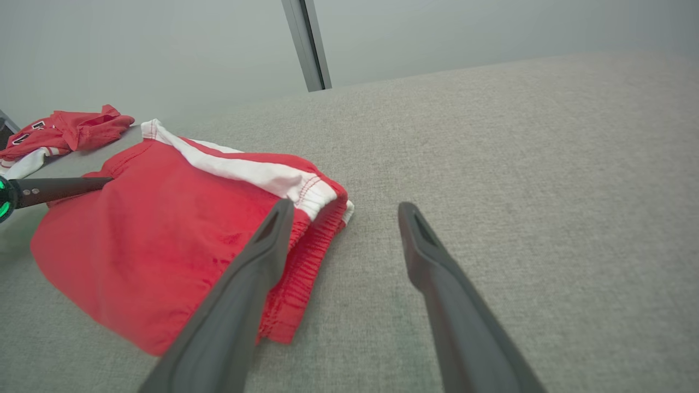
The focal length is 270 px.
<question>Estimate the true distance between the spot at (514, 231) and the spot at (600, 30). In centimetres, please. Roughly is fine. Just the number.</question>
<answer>66</answer>
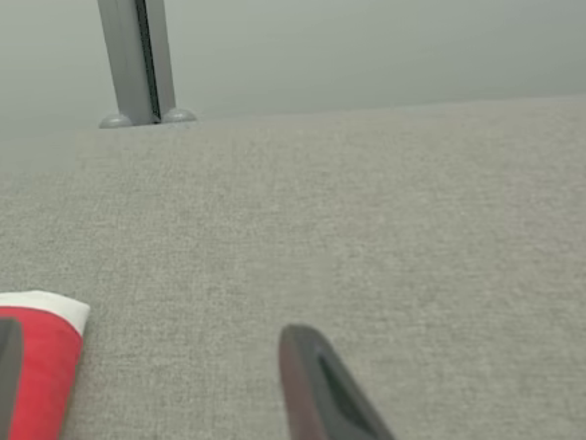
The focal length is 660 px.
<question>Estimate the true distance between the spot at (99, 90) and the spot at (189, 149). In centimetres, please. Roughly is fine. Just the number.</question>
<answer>36</answer>
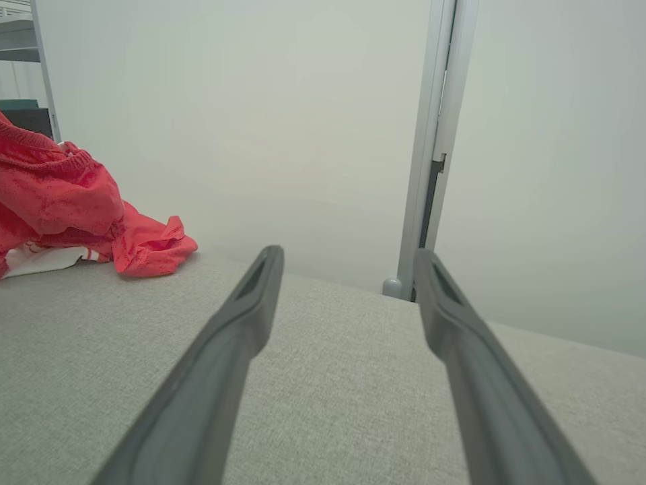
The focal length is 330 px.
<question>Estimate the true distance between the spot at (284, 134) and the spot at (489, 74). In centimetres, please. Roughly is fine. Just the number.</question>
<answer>38</answer>
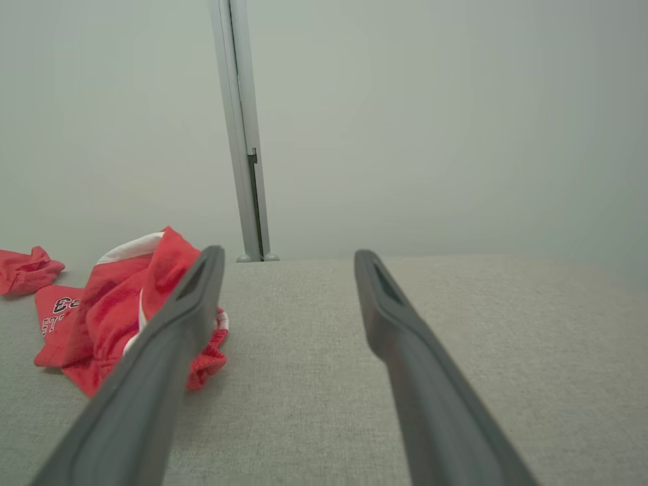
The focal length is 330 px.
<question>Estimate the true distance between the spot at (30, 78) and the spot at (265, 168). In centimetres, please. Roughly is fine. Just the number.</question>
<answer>55</answer>
